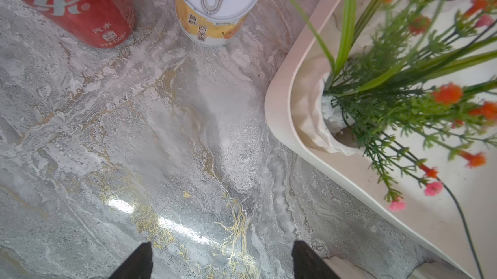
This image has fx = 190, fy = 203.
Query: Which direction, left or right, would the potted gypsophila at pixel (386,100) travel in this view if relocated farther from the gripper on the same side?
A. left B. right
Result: B.
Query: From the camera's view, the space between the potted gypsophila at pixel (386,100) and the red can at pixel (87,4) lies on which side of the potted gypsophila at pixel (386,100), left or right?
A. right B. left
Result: B.
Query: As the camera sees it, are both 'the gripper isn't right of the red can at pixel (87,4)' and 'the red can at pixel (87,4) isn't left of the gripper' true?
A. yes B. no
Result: B.
